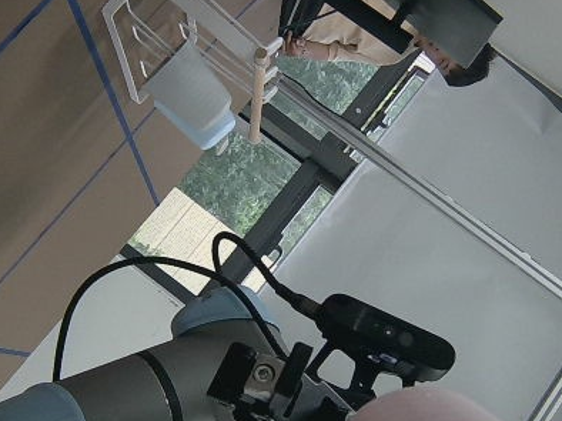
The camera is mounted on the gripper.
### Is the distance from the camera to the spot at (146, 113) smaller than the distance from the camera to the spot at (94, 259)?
Yes

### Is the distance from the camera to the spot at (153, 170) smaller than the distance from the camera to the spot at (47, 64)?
No

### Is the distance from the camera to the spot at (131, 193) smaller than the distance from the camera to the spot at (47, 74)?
No

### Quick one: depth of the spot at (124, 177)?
113.1 centimeters

